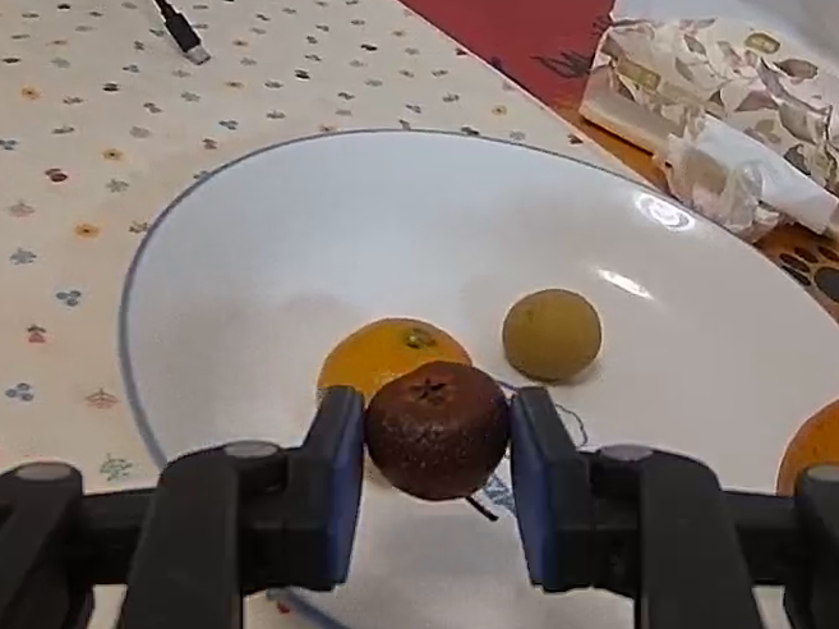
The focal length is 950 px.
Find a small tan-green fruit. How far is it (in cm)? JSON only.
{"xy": [549, 331], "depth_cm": 26.6}
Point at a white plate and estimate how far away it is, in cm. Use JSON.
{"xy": [314, 238], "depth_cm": 27.8}
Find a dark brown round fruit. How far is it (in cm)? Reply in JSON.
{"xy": [436, 435], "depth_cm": 14.0}
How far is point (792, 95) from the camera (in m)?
0.408
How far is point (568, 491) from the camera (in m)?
0.109
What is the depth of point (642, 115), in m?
0.441
